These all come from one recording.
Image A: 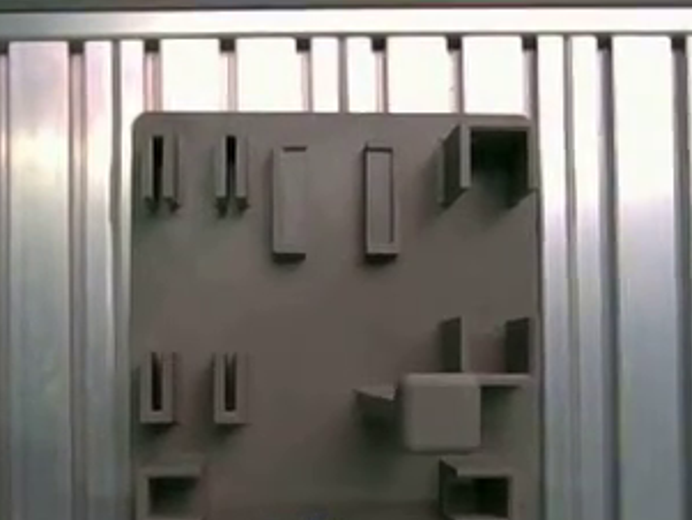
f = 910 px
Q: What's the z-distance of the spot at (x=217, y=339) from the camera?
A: 45.8 cm.
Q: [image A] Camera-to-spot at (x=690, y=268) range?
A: 49.7 cm.
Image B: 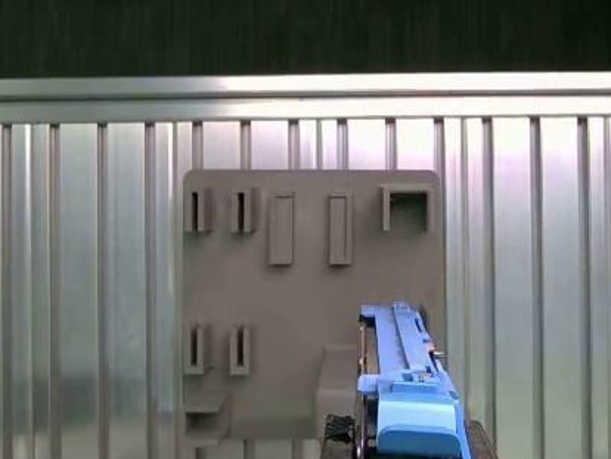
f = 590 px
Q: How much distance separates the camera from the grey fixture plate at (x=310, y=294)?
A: 47.4 cm.
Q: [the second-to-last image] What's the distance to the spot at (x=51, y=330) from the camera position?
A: 45.9 cm.
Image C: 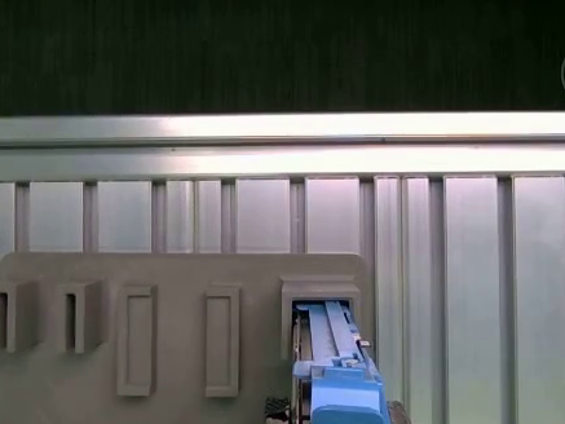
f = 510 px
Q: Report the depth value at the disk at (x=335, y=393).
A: 11.9 cm.
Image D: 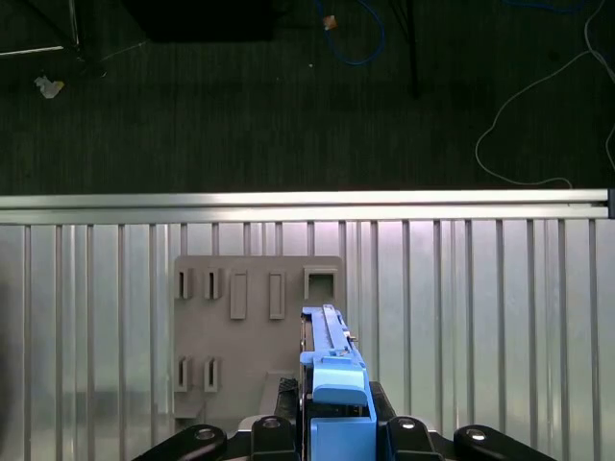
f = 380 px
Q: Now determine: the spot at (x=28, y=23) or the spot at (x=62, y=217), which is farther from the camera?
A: The spot at (x=28, y=23).
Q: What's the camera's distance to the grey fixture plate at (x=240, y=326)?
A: 46.6 cm.
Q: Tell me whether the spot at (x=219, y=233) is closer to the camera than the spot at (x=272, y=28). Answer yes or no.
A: Yes.
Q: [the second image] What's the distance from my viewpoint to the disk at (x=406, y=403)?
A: 12.4 cm.
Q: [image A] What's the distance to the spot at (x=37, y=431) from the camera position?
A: 45.2 cm.
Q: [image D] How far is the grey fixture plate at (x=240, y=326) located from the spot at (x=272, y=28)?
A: 118.3 cm.
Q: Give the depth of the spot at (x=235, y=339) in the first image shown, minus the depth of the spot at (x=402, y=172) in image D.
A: -84.7 cm.
